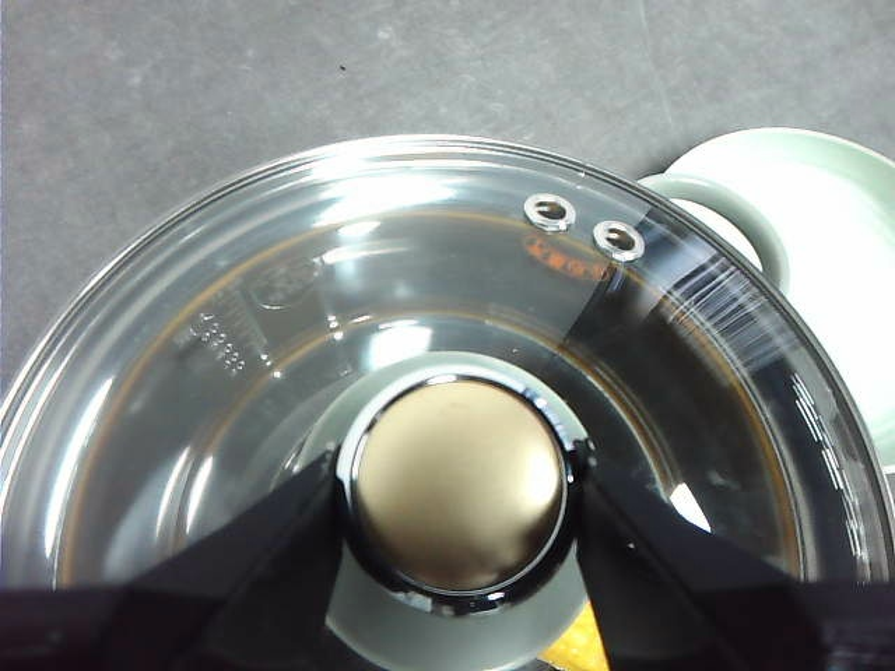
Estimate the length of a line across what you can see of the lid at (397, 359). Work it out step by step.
Real size ≈ 21.9 cm
Edge pixels: (30, 362), (824, 357)
Size in the image = sqrt((824 - 30)^2 + (362 - 357)^2) = 794 px
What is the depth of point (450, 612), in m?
0.103
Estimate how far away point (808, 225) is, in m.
0.385
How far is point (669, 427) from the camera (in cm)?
19.6
